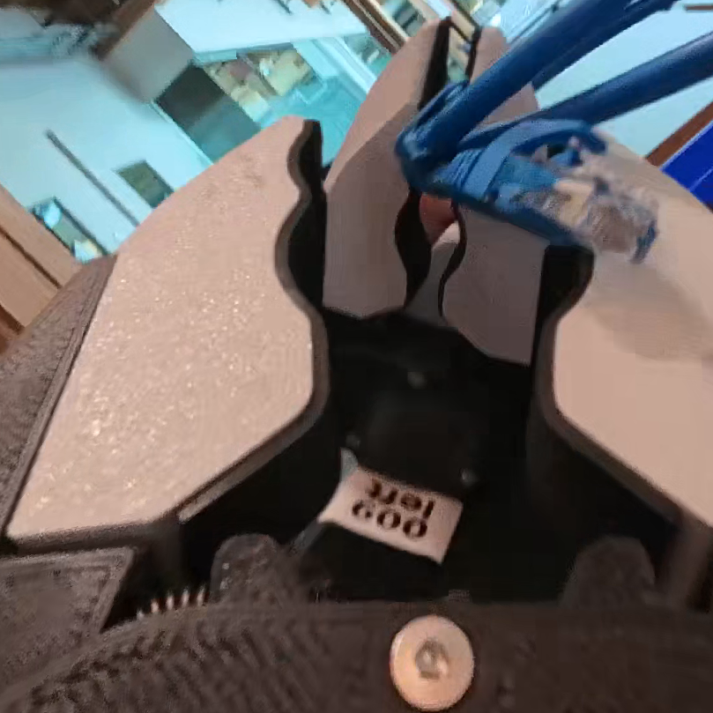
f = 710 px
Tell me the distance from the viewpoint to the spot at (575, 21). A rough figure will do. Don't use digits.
ten centimetres
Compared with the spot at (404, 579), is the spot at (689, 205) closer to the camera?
yes
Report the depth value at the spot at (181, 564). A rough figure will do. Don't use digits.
seven centimetres
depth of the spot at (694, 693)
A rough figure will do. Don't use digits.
five centimetres
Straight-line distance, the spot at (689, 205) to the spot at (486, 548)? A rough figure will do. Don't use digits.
sixteen centimetres
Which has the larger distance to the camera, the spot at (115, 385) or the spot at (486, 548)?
the spot at (486, 548)
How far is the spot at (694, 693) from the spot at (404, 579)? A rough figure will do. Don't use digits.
seventeen centimetres
